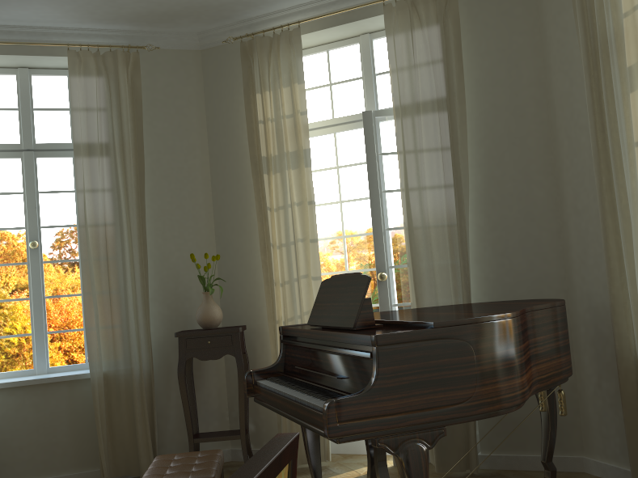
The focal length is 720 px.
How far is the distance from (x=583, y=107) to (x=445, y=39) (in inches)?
42.6

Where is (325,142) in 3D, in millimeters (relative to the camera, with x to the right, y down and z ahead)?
(55, -806, 6012)

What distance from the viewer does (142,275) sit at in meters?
5.75

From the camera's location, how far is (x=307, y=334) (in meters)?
3.93

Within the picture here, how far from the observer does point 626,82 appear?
3.98 metres

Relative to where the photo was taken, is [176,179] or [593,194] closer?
[593,194]

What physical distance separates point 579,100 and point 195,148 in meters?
3.11

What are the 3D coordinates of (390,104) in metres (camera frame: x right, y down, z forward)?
(0.57, -1.08, 5.77)

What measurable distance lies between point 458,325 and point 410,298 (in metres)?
1.97

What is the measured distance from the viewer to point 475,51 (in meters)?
5.15

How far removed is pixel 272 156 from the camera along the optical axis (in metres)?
5.69

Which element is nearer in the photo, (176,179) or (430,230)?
(430,230)

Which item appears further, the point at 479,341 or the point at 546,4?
the point at 546,4

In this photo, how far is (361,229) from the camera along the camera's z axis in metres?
5.85

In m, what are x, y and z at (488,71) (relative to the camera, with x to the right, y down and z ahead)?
(1.21, -1.19, 5.11)

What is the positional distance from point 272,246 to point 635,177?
8.96 ft

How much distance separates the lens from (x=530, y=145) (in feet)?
16.3

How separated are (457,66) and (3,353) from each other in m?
4.16

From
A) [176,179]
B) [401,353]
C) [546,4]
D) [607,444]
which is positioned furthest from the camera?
[176,179]

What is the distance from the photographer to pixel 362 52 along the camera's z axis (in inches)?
230

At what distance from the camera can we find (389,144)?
5.52 meters

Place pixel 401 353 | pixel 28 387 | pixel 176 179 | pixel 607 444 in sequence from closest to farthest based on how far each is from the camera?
pixel 401 353
pixel 607 444
pixel 28 387
pixel 176 179

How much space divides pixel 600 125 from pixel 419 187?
1.34 m
